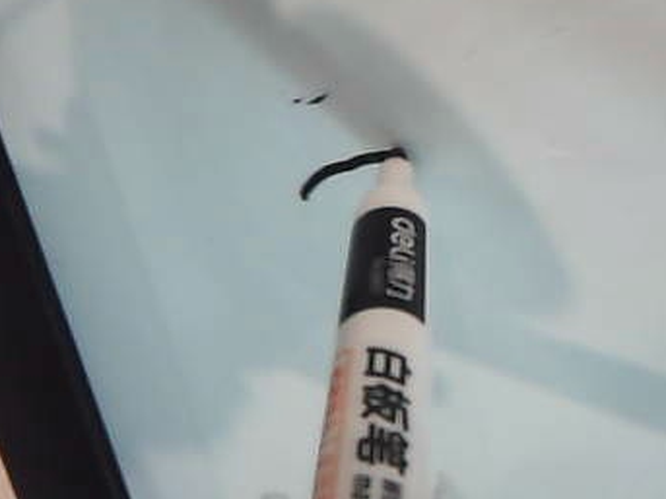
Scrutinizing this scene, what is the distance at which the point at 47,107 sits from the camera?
0.31m

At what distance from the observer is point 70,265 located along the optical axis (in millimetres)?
335

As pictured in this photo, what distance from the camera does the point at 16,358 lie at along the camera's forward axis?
0.35 metres

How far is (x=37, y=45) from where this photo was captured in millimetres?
300
